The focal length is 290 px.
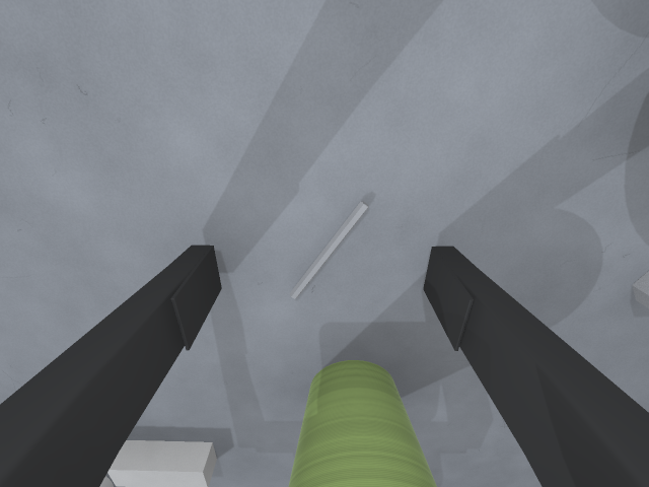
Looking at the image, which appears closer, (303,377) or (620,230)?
(620,230)

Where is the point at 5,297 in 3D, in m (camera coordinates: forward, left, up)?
(0.145, 0.162, -0.028)

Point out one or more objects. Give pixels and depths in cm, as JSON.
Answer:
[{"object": "cup", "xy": [357, 432], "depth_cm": 12.4}, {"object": "block", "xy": [163, 464], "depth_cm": 19.1}]

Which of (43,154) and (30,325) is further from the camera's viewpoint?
(30,325)

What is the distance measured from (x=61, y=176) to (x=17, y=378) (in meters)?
0.15

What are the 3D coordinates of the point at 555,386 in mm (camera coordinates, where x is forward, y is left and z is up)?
(64, -52, -32)

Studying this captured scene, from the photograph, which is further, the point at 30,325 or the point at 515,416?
the point at 30,325

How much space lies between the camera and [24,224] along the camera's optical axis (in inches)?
4.98

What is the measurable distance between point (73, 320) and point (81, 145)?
97 millimetres

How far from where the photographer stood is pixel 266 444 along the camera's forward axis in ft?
0.67

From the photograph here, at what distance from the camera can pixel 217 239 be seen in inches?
5.10

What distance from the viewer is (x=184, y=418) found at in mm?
192

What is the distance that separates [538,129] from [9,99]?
0.19 meters

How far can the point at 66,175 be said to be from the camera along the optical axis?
116mm

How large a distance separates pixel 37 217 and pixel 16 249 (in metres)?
0.02

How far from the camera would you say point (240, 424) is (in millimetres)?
194

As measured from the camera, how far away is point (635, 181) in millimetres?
116

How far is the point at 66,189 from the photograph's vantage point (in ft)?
0.39
